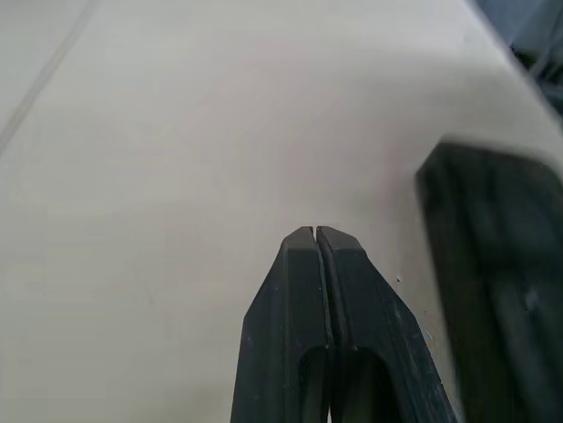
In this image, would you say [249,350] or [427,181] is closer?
[249,350]

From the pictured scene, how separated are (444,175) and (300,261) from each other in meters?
0.143

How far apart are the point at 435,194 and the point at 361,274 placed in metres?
0.135

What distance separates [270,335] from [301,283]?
0.039 feet

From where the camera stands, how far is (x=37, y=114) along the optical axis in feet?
0.645

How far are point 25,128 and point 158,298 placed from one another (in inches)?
5.06

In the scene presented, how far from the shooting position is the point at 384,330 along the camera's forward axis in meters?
0.060

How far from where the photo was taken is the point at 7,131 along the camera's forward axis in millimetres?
186

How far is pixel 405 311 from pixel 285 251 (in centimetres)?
2.6

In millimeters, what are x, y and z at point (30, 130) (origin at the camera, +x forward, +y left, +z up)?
(189, 134, 43)

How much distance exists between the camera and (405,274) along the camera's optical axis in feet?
0.552

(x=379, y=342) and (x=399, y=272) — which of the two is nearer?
(x=379, y=342)

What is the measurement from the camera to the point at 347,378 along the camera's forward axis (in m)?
0.060

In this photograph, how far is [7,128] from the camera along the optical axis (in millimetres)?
187

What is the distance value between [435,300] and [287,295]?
12.2 centimetres

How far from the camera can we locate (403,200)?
0.198 meters

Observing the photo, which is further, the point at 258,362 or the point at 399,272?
the point at 399,272

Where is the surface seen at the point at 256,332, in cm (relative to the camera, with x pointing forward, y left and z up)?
(6.2, 0.4, -2.1)

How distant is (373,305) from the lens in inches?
2.52

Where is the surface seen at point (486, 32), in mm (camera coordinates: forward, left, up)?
(378, -219, 192)

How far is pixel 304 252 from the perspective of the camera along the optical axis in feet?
0.245
